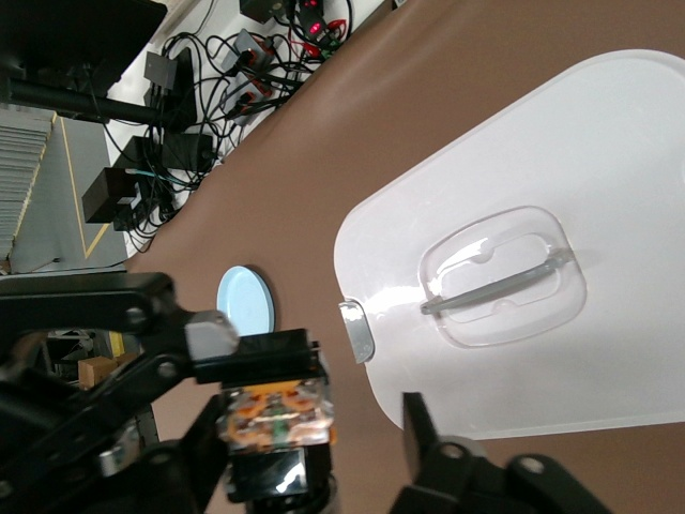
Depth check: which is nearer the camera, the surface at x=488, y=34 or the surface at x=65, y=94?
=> It's the surface at x=488, y=34.
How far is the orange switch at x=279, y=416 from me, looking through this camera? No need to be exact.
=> About 139 mm from the camera.
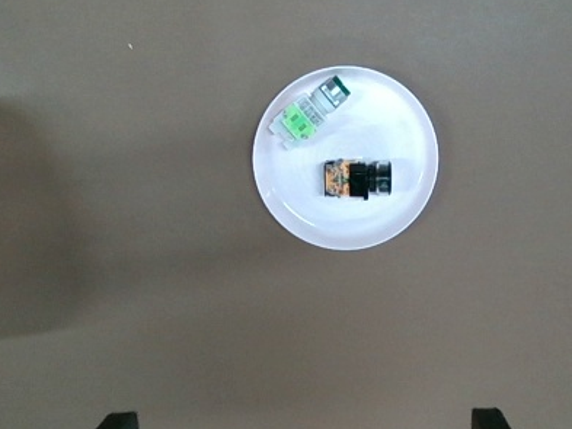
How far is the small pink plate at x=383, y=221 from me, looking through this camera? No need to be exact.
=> About 577 mm from the camera.
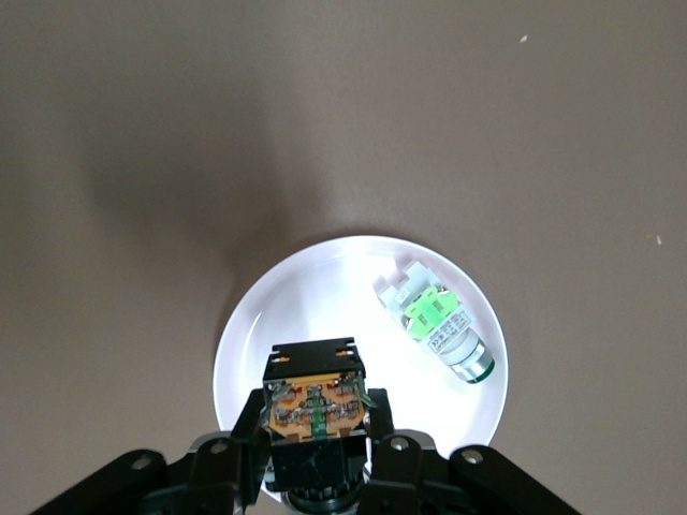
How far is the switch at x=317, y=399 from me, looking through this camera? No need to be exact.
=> About 137 mm from the camera.
